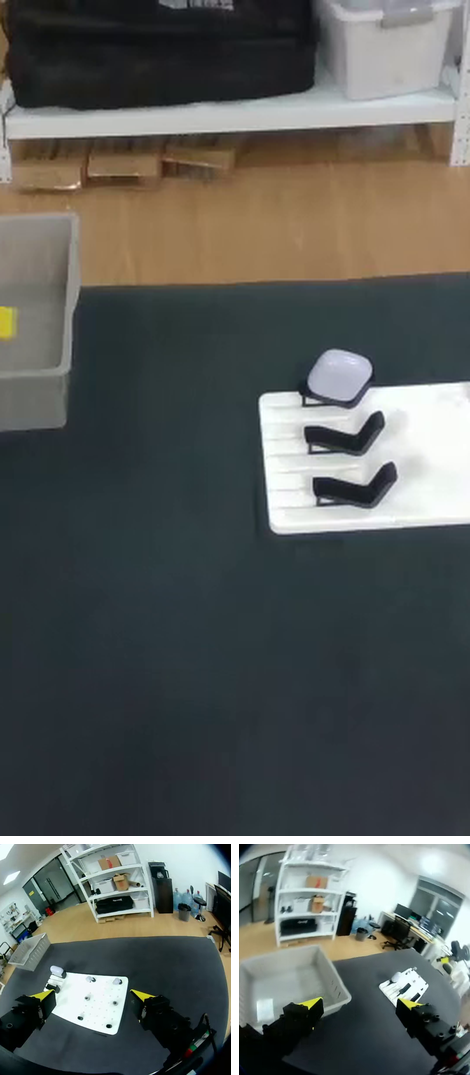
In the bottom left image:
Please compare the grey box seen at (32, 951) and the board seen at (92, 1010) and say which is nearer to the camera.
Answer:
board
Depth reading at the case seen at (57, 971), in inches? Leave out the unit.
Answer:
11.8
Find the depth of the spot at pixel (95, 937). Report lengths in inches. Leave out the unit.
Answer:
68.4
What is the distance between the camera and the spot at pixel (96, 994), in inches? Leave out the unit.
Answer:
10.6
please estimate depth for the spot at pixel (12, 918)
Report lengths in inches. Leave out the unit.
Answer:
87.8
